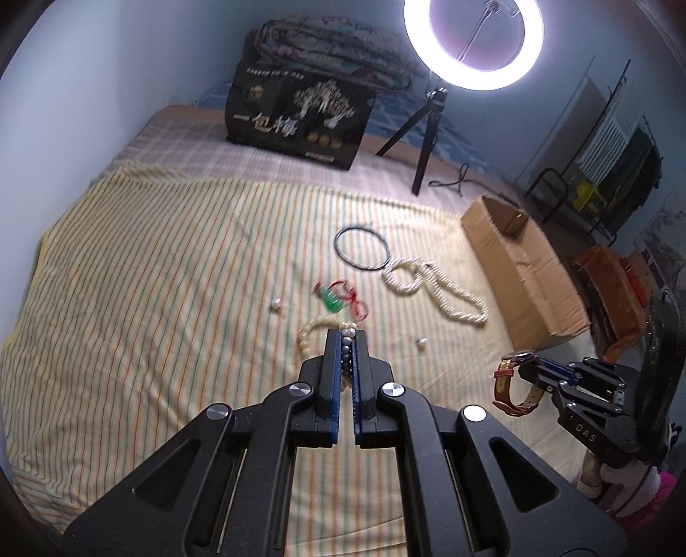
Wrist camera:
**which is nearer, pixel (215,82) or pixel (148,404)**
pixel (148,404)

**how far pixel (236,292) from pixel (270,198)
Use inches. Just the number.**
5.8

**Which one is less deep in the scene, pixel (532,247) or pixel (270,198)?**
pixel (270,198)

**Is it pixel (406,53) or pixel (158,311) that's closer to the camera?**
pixel (158,311)

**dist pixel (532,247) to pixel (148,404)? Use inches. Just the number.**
24.1

